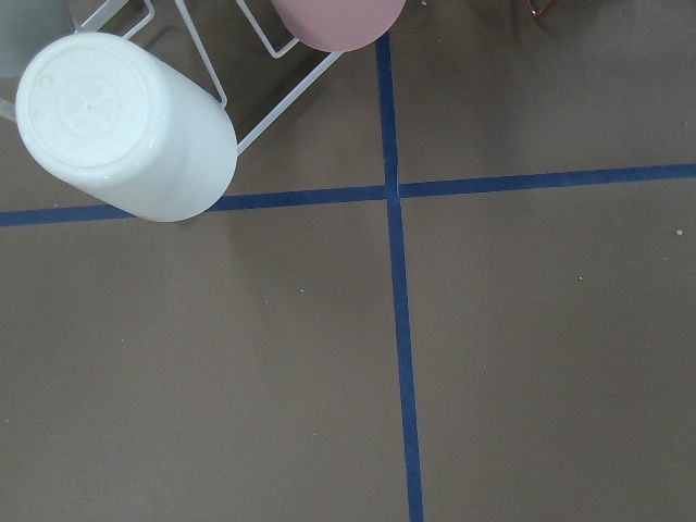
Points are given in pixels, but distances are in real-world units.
The estimated distance from the point at (185, 227) to the point at (228, 132) is 4 in.
In camera coordinates, the point at (472, 440) has a depth of 14 in.
The depth at the point at (377, 436) is 14 in.
From the lens, the point at (185, 227) is about 14 in away.
In camera coordinates, the point at (228, 132) has a depth of 10 in.
Measured from the camera, the point at (387, 53) is 14 in away.
A straight line from the point at (377, 436) to the point at (387, 53) would be 10 in long.
